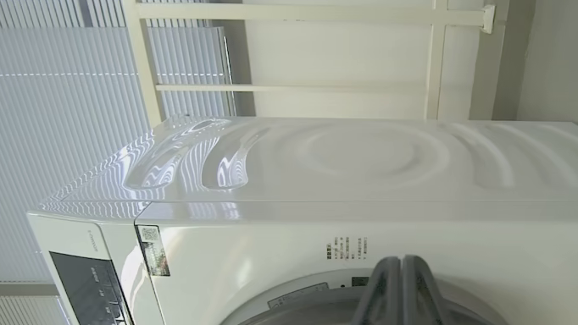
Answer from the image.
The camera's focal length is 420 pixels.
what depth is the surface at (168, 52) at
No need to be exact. Approximately 1.3 m.
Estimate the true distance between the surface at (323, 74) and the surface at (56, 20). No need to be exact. 0.8 m
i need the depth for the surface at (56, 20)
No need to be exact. It's 1.4 m away.
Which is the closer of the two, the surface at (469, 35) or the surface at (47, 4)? The surface at (469, 35) sits closer.
